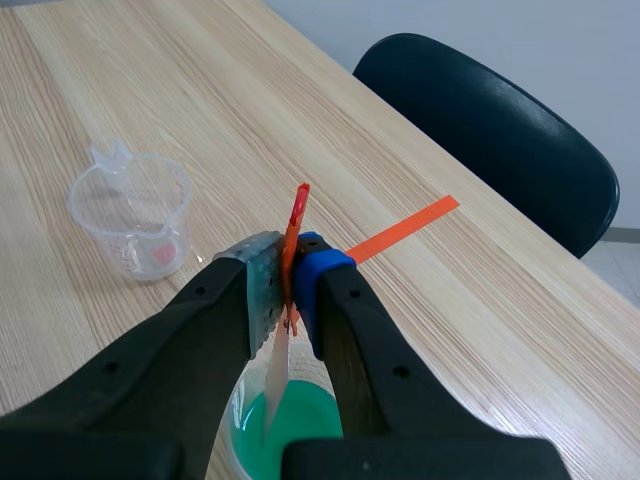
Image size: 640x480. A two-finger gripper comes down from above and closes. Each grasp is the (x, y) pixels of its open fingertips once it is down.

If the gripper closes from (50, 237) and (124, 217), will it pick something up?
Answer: Yes

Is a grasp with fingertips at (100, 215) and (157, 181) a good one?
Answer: No

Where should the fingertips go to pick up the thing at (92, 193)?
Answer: [[67, 233], [109, 221]]

